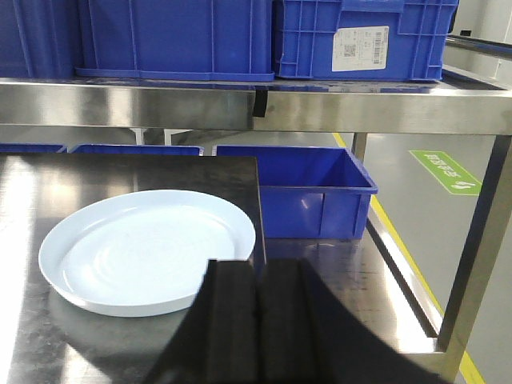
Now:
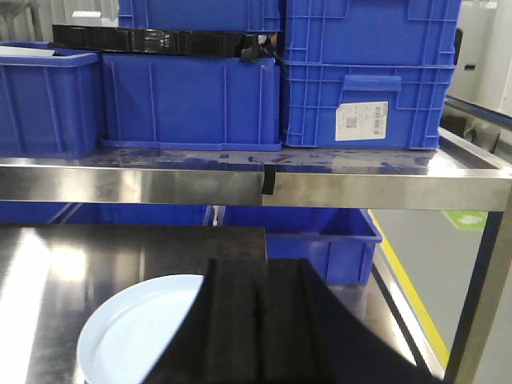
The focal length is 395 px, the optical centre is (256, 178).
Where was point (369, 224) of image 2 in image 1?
[364, 176]
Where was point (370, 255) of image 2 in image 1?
[365, 207]
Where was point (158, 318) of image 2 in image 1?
[137, 230]
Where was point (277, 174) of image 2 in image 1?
[269, 92]
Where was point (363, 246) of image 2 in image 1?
[358, 198]
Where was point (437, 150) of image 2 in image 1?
[439, 82]
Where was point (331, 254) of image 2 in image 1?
[325, 206]
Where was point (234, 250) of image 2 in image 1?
[222, 175]
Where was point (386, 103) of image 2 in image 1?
[387, 28]
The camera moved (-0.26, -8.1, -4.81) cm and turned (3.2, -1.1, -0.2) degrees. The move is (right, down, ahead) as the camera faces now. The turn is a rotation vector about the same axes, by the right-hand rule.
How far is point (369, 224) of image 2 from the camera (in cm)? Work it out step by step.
Match in image 1: (364, 176)
Lens distortion: small
Corrected for the turn = (364, 176) rotated by (-3.2, 1.1, 0.2) degrees = (372, 199)
Parallax in y = 199 - 224 = -25 px
Pixels from centre = 199 - 178 = 21 px
Depth = (focal length · move down - pixels from centre · move ahead) / parallax = (395 · (-8.1) - 21 · (-4.81)) / (-25) = (-3199.5 - (-101.01)) / (-25) = -3098.49 / (-25) = 123.9 cm
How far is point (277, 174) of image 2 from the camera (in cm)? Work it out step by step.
Match in image 1: (269, 92)
Lens distortion: small
Corrected for the turn = (269, 92) rotated by (-3.2, 1.1, 0.2) degrees = (277, 115)
Parallax in y = 115 - 174 = -59 px
Pixels from centre = 115 - 178 = -63 px
Depth = (focal length · move down - pixels from centre · move ahead) / parallax = (395 · (-8.1) - (-63) · (-4.81)) / (-59) = (-3199.5 - 303.03) / (-59) = -3502.53 / (-59) = 59.4 cm
